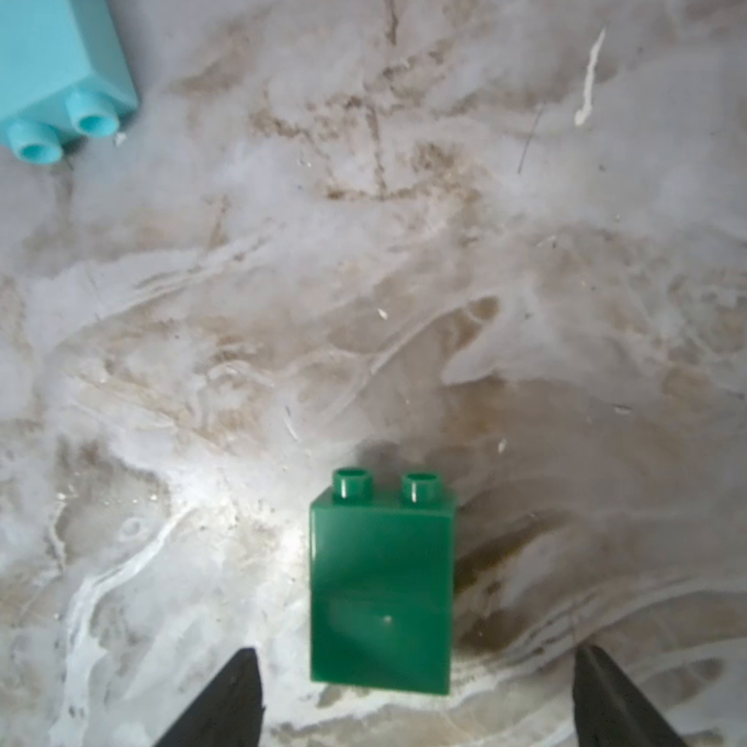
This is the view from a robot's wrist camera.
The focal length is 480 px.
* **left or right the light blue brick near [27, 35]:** Left
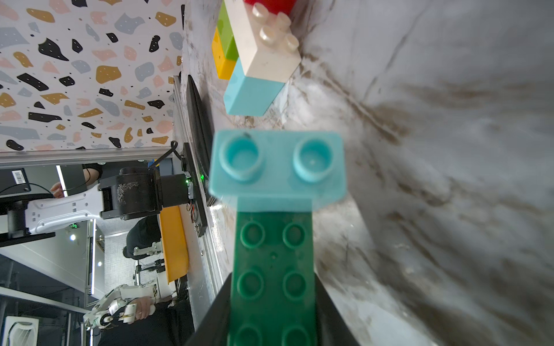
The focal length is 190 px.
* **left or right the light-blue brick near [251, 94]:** Left
